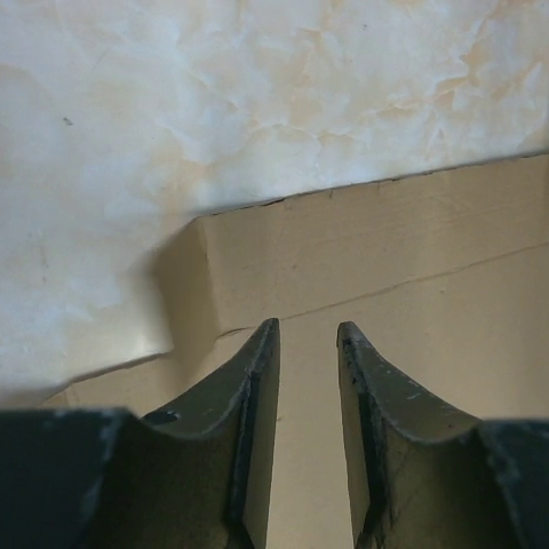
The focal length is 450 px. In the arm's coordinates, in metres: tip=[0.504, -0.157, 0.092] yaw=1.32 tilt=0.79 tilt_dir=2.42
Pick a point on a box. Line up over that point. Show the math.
Box: pixel (494, 277)
Going straight down, the gripper lands at: (253, 290)
Offset right in the picture ~ 0.161 m
Offset up in the picture ~ -0.008 m, after correcting for the viewing angle (in raw pixels, the point is above the landing spot)
Picture right, in the arm's axes = (cos(yaw), sin(yaw)) = (cos(1.32), sin(1.32)) = (0.248, 0.969)
Picture up, in the arm's axes = (-sin(yaw), cos(yaw)) = (-0.969, 0.248)
Move = offset right * picture right + offset up * picture up = 0.161 * (0.248, 0.969) + (-0.008) * (-0.969, 0.248) = (0.048, 0.154) m
Target = tip + move = (0.504, -0.157) + (0.048, 0.154) = (0.552, -0.003) m
Distance to move = sqrt(0.048**2 + 0.154**2) = 0.161 m
Lined up to begin with (within 0.02 m)? 0.161 >= 0.02, so no
